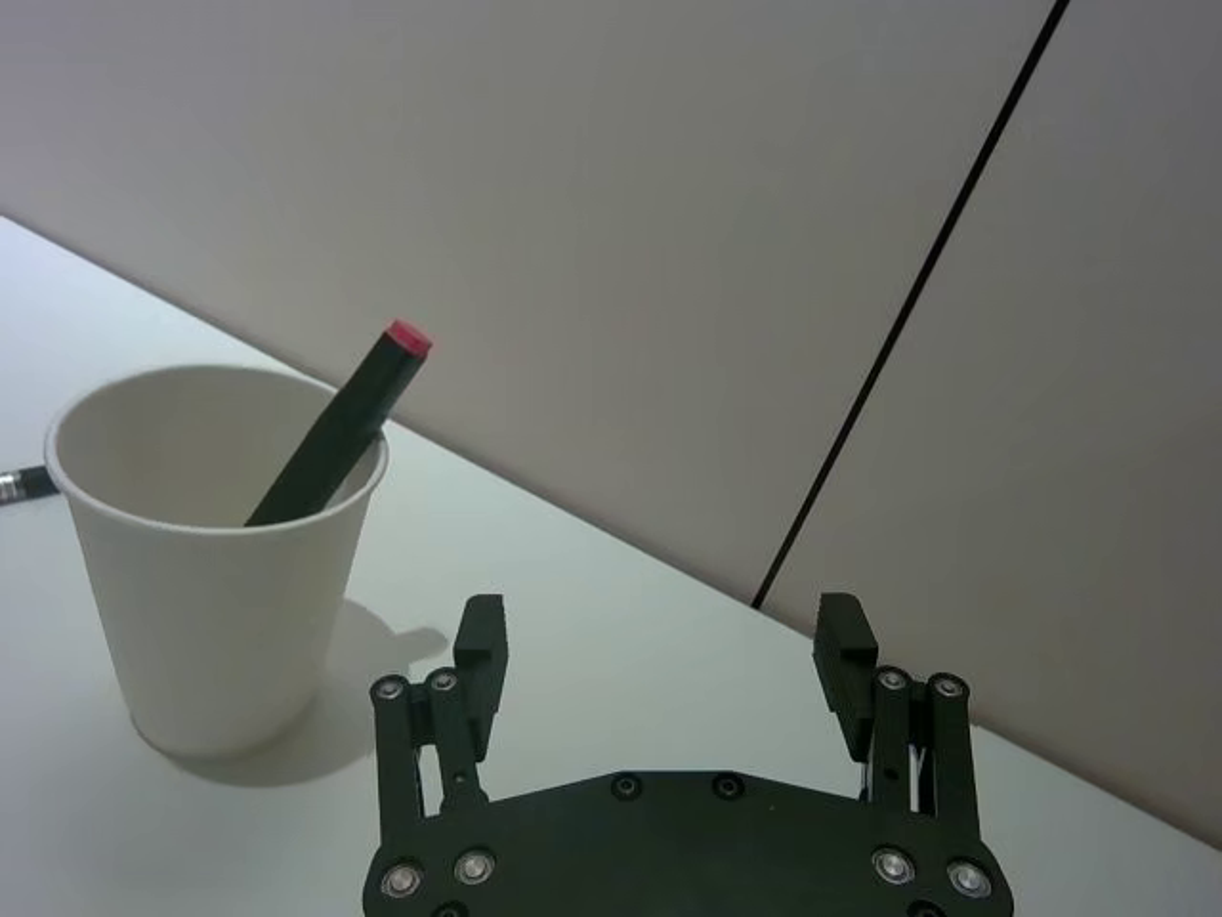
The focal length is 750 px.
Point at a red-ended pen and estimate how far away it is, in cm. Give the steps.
Location: (350, 421)
Edge pixels: (319, 418), (365, 450)
Span in the image = √((365 − 319)² + (450 − 418)²) = 56 px
Actual span ≈ 1.7 cm
Depth = focal length × actual span ÷ span in the image = 750 × 1.7 ÷ 56 = 22.8 cm
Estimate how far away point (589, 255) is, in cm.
36.9
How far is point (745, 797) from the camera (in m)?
0.121
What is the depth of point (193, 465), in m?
0.252
